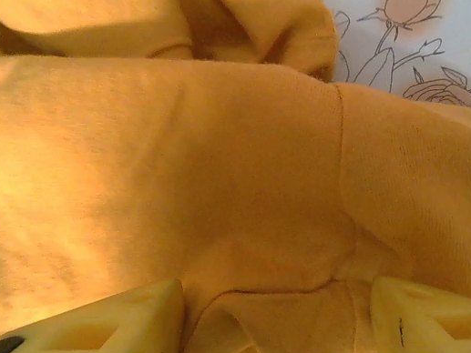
The floral sheet at <445, 22> lies ahead of the gripper tips, along the gripper axis, by 5.2 centimetres.
The cloth at <247, 177> lies ahead of the gripper tips, along the gripper axis, by 0.8 centimetres.
Relative to where the gripper currently aims, the cloth at <247, 177> lies 0.7 centimetres left and 3.0 centimetres up.
